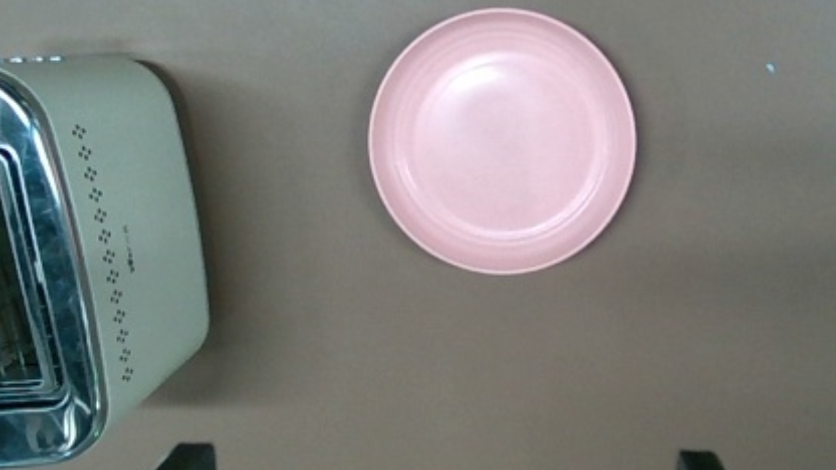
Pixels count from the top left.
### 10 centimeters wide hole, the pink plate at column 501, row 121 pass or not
No.

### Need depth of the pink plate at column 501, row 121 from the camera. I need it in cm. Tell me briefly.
Maybe 59.4 centimeters.

